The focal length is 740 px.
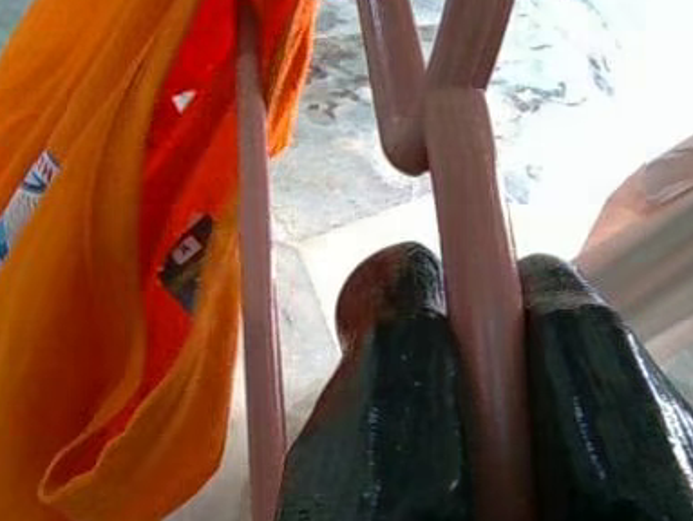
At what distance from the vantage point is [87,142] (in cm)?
23.0

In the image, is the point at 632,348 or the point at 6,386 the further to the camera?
the point at 6,386

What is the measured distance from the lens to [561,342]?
0.218ft

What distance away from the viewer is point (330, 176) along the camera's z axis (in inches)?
42.18

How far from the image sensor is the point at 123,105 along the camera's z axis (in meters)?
0.219

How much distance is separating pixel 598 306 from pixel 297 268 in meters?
0.909

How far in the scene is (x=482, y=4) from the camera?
0.084 metres

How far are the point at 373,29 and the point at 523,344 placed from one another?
0.056 m

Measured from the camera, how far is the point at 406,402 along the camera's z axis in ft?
0.208

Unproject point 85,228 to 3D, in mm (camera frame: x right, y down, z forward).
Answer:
(-81, -10, 238)

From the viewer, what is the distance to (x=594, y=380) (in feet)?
0.204

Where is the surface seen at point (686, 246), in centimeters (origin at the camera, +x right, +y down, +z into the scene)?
(25.4, -1.0, 52.4)

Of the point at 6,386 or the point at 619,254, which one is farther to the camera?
the point at 619,254

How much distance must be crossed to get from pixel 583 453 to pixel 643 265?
0.528 meters

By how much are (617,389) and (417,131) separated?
0.042 meters

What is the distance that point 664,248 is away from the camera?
0.532 m

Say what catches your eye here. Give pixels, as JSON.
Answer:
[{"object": "hanger", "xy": [469, 274]}]

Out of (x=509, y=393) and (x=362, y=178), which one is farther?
(x=362, y=178)
